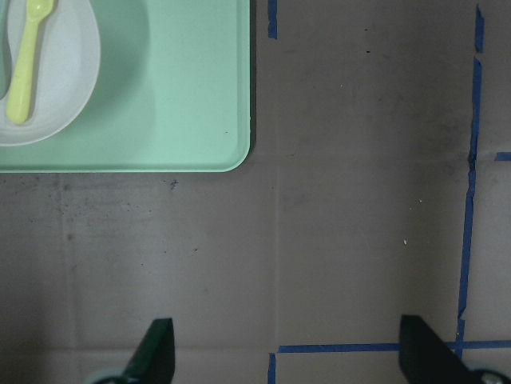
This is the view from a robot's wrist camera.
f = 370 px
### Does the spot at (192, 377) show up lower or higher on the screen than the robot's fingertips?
lower

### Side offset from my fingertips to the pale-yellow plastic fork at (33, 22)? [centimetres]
25.6 cm to the left

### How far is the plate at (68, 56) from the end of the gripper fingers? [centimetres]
39.0 cm

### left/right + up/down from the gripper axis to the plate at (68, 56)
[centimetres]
22.2 cm to the left, then 18.2 cm up

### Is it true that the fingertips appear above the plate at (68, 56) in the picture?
no

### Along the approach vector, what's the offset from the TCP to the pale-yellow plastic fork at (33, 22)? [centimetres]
25.8 cm

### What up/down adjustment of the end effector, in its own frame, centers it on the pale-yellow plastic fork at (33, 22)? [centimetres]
21.7 cm up

